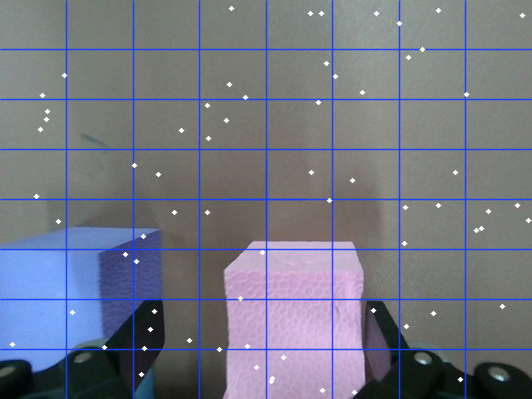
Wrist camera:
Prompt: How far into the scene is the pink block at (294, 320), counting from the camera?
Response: 141 mm

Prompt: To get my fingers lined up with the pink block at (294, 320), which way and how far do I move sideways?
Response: 14 mm to the right

